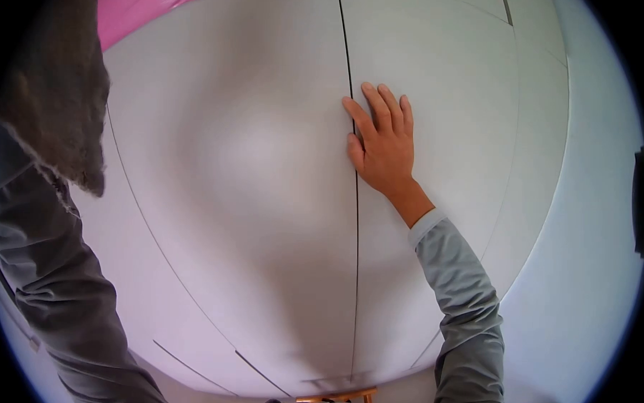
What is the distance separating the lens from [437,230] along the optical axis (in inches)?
11.35

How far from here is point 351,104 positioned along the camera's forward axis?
292mm

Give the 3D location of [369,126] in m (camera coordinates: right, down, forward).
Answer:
(0.067, -0.106, 0.295)

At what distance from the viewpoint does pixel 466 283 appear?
0.24 m

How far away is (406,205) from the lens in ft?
1.06

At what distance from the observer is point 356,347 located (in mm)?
704

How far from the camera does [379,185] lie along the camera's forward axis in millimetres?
339

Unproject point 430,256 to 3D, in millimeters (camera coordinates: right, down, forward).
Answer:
(158, 80, 286)

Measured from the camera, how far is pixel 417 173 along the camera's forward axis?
34.8 cm

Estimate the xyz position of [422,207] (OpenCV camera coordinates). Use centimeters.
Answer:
(15.5, 0.9, 31.5)

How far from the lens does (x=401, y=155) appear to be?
0.32 metres

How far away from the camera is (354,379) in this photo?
985 millimetres
